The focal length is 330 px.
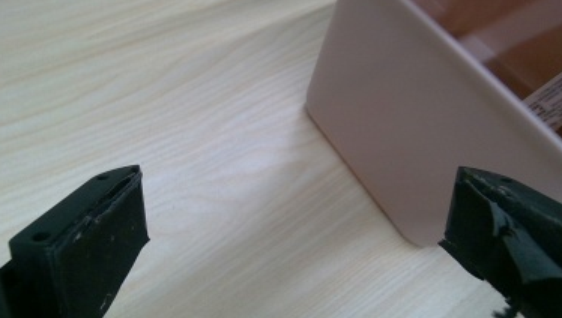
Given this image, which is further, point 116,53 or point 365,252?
point 116,53

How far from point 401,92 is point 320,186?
93mm

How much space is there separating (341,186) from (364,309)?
3.22 inches

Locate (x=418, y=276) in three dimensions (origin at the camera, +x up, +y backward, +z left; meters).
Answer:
(-0.078, -0.217, -0.090)

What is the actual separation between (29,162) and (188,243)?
12.2 centimetres

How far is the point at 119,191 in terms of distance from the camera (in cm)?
7.8

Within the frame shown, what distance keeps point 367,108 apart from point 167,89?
153 mm

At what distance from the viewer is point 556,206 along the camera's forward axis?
70mm

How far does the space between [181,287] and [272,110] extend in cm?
14.3

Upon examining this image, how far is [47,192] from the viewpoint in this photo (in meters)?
0.204

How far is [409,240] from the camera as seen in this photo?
220mm

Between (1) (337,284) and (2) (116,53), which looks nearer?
(1) (337,284)

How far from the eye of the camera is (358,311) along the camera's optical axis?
202mm

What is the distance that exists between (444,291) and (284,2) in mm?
279

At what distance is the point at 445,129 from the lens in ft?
0.503

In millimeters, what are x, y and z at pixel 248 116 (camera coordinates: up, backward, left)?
(33, -252, 25)

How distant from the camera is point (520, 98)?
0.996ft

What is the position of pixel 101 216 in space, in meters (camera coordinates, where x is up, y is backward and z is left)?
(-0.013, -0.069, 0.039)

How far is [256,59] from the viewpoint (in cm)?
27.9

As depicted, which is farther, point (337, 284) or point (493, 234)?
point (337, 284)

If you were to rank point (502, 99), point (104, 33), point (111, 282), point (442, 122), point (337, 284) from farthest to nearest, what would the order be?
1. point (104, 33)
2. point (337, 284)
3. point (442, 122)
4. point (502, 99)
5. point (111, 282)

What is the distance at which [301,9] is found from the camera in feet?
1.037

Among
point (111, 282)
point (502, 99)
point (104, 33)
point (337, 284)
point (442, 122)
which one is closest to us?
point (111, 282)
